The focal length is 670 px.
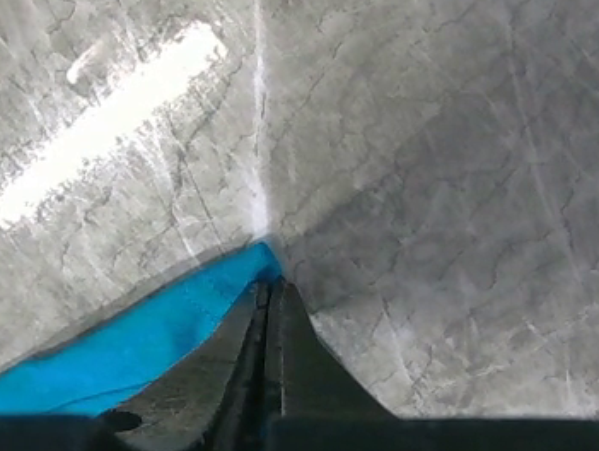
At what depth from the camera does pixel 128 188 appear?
147mm

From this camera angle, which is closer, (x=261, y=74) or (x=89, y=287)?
(x=261, y=74)

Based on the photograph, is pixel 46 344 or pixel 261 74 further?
pixel 46 344

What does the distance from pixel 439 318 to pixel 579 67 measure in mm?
59

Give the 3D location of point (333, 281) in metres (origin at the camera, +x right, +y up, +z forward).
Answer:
(0.007, -0.012, 0.148)

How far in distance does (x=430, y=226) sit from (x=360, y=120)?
0.027 m

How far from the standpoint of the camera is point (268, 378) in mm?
96

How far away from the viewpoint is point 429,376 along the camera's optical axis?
154mm

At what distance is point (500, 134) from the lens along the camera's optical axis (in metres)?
0.129

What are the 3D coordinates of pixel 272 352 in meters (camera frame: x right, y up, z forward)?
(-0.004, -0.020, 0.104)

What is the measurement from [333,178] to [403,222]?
1.7 cm

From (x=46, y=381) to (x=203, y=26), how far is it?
0.101 metres

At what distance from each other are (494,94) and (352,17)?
30mm

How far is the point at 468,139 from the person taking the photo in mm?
130

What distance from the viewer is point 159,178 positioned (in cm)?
14.5

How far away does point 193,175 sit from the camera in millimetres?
143

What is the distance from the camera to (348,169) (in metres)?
0.137

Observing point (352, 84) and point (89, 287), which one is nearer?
point (352, 84)

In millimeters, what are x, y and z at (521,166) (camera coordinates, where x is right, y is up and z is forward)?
(43, 12, 131)

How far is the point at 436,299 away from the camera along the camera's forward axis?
14.6cm

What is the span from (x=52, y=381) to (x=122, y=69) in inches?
3.35
